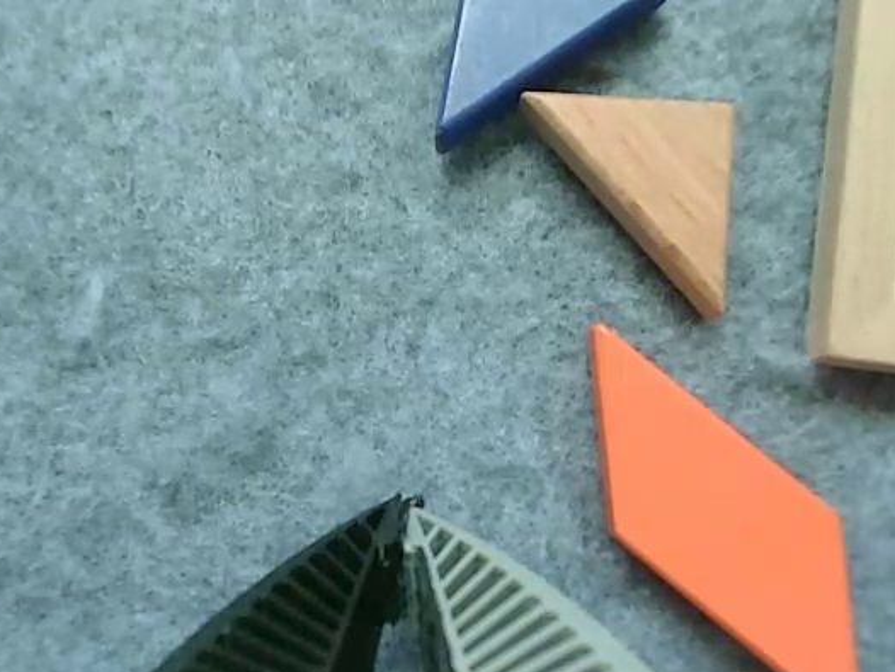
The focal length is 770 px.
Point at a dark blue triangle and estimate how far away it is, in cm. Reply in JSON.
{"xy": [526, 39], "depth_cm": 12.5}
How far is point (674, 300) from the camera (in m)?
0.132
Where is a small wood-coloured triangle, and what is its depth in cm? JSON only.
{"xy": [652, 169], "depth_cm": 12.4}
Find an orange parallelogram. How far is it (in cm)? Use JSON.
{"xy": [723, 531], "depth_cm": 12.0}
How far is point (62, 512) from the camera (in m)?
0.135
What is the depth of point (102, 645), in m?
0.133
